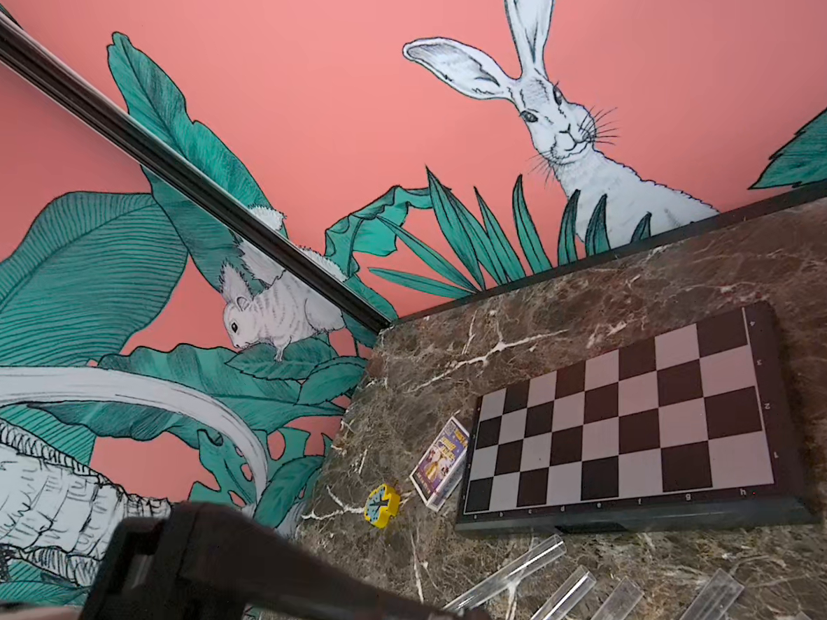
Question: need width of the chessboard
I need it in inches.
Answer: roughly 5.7 in

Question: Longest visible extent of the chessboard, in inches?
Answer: roughly 10.7 in

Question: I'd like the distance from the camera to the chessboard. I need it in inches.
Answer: roughly 13.9 in

